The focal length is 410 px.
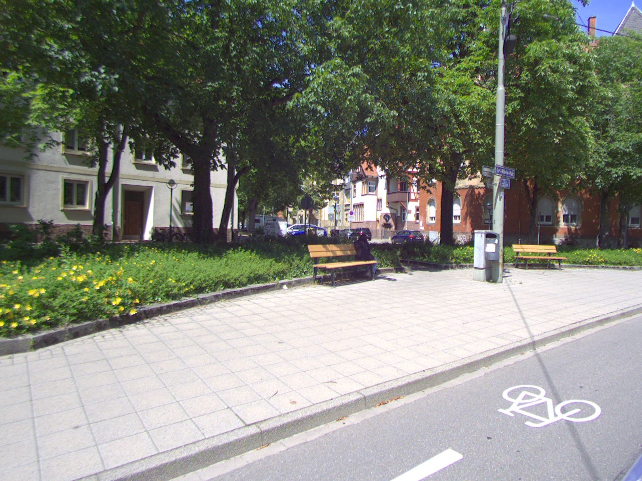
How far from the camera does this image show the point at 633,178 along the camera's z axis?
62.1 feet

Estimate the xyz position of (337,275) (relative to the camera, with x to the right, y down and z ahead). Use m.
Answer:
(0.41, 0.80, 9.76)

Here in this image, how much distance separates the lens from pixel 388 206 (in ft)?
189

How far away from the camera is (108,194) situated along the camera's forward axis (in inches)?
984

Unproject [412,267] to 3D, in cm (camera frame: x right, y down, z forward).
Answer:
(296, 84, 1309)

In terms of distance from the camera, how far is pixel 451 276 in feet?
36.8

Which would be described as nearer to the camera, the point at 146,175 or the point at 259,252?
the point at 259,252

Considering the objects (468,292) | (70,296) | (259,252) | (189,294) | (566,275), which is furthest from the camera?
(566,275)

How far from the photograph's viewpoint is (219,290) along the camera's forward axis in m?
6.93

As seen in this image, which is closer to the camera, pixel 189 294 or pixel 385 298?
pixel 189 294

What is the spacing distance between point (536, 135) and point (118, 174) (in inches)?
897

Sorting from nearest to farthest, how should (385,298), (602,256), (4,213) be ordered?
(385,298) < (602,256) < (4,213)

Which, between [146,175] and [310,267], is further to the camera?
[146,175]

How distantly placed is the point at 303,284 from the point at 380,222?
50913 mm

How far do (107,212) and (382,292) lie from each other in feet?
72.3

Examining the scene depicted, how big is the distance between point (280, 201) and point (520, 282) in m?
54.8

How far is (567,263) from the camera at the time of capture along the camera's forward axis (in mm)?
15465

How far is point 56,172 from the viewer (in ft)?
75.4

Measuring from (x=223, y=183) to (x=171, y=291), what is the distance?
79.9 feet

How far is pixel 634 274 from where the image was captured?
13738 mm

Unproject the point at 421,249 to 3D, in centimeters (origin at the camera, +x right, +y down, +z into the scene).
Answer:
(394, 33, 1588)

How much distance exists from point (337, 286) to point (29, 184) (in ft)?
68.6

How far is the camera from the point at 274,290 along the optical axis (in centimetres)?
784
